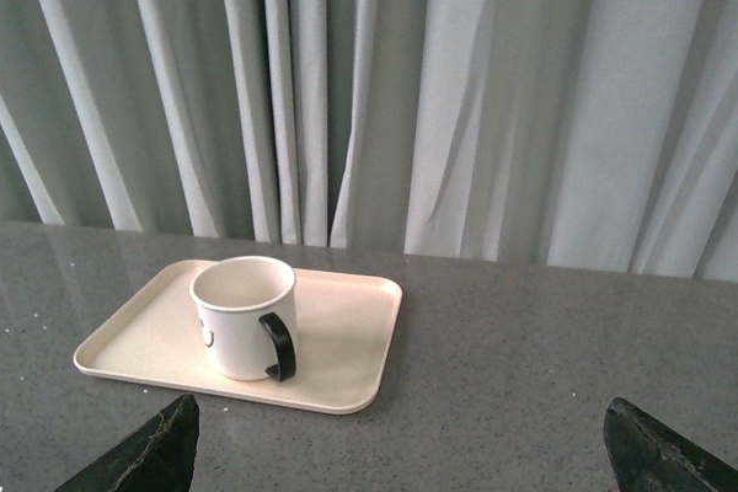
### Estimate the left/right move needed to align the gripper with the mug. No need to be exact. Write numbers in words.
Ten centimetres to the left

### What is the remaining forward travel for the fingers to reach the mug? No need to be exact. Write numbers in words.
Twenty-seven centimetres

